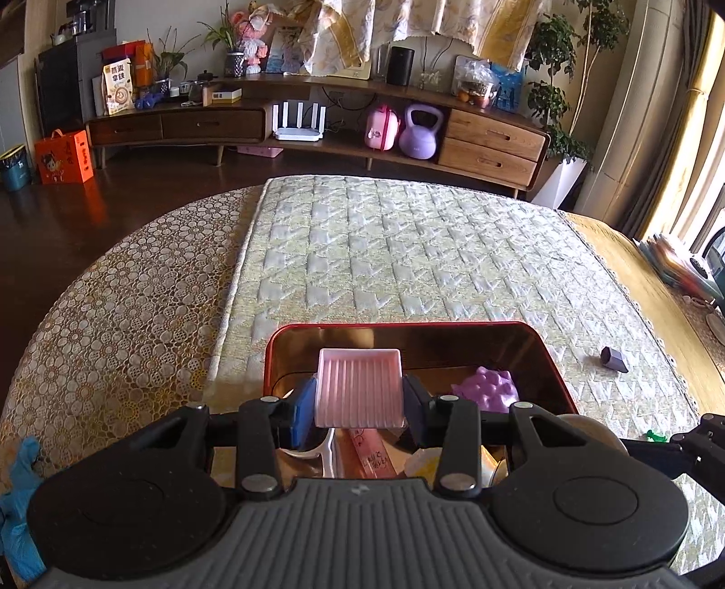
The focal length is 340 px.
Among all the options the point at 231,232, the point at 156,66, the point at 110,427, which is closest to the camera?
the point at 110,427

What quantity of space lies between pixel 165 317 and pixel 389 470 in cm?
22.4

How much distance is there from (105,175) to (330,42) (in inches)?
56.51

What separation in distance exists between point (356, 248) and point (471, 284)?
0.423 feet

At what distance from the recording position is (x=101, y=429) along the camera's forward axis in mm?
183

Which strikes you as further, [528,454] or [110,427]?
[110,427]

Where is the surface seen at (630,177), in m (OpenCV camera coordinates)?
(1.439, -0.659, 1.274)

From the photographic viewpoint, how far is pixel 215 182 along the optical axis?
1435 mm

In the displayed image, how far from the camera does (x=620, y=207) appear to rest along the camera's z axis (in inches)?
55.01

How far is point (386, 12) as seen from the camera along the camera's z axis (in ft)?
3.788

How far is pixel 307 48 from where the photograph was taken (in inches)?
50.99

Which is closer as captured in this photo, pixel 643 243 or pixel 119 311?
pixel 119 311

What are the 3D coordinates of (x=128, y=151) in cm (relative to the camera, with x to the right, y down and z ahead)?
(-147.8, -97.4, 165.7)

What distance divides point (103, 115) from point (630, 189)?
116.54 inches

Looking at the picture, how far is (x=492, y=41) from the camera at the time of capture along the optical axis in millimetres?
1212

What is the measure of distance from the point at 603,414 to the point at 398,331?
0.222 meters

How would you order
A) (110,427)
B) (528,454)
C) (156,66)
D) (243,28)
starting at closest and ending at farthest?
(528,454) < (110,427) < (243,28) < (156,66)

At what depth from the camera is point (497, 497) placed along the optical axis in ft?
0.176

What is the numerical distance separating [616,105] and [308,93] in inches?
64.39

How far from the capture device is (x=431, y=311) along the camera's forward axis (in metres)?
0.311

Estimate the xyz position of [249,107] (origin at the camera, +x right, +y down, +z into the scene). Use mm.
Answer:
(-509, -911, 1339)

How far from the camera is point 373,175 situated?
1632mm

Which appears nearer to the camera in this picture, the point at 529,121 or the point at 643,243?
the point at 643,243
